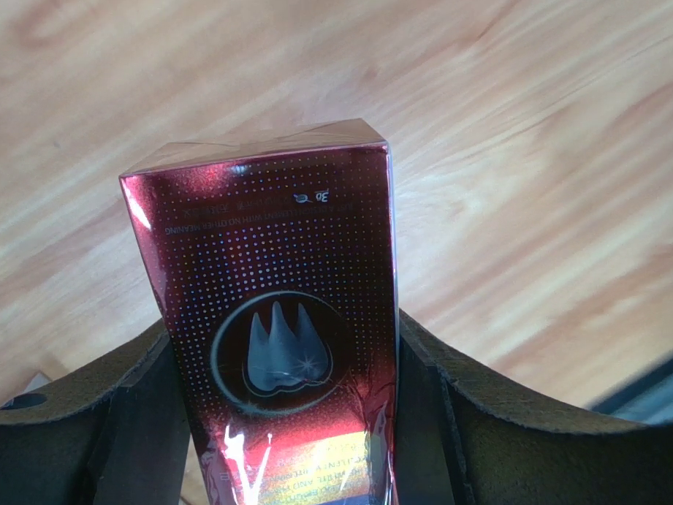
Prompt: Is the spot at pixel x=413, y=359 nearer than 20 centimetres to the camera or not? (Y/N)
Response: Y

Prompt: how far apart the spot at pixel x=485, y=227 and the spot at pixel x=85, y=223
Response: 22.3 centimetres

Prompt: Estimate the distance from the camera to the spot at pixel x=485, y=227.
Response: 28.7 centimetres

